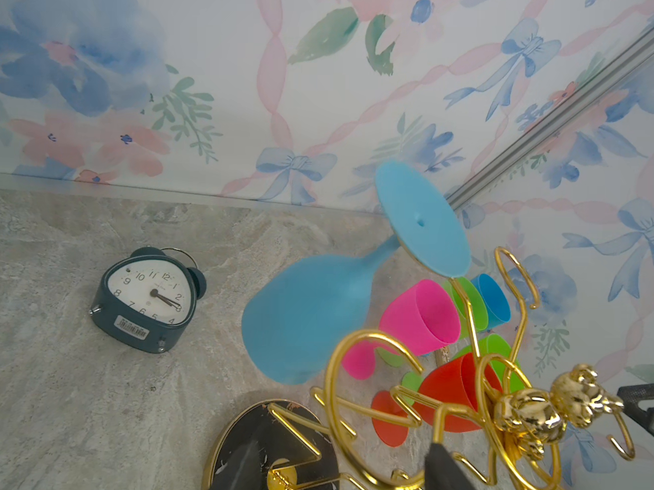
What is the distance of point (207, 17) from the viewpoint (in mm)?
343

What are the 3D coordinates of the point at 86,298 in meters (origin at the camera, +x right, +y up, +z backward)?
(-0.245, -0.053, -0.351)

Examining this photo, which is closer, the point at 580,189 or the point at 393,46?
the point at 393,46

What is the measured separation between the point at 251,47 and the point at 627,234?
740 millimetres

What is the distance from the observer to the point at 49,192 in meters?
0.40

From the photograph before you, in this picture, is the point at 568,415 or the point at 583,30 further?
the point at 583,30

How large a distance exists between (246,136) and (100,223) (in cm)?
20.4

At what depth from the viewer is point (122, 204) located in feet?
1.40

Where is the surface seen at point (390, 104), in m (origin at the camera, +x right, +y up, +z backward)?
(0.101, 0.202, -0.534)

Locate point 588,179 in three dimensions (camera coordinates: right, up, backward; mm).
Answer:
(548, 126, -688)

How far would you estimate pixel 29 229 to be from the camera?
357 millimetres

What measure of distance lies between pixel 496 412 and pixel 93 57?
0.42m

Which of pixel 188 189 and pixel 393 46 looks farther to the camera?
pixel 188 189

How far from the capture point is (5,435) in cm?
26.8

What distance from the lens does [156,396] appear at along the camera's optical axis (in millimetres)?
339

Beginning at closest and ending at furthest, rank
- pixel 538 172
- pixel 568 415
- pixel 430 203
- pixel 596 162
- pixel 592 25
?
1. pixel 568 415
2. pixel 430 203
3. pixel 592 25
4. pixel 596 162
5. pixel 538 172

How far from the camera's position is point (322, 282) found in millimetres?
229

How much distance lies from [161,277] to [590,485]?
91.4 cm

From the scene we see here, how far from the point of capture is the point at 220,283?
1.469 ft

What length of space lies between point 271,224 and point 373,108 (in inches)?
9.16

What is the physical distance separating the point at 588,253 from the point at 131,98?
832 mm

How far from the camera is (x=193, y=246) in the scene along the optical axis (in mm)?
453

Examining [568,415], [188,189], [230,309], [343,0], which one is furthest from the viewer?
[188,189]
